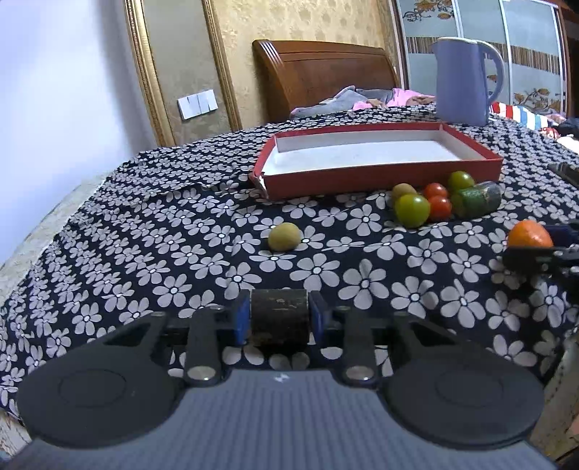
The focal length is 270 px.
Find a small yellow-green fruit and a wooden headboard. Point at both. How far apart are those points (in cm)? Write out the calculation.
Small yellow-green fruit: at (284, 237), depth ≈ 23.6 cm
Wooden headboard: at (300, 72), depth ≈ 130.4 cm
Difference in the image plane ≈ 88.3 cm
Depth difference = 130.4 - 23.6 = 106.8 cm
Distance = √(difference in the image plane² + depth difference²) = √(88.3² + 106.8²) = 138.6 cm
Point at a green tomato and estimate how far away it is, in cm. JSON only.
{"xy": [413, 208], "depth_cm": 22.6}
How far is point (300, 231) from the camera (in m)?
0.264
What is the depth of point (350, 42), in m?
1.777
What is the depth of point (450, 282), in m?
0.162
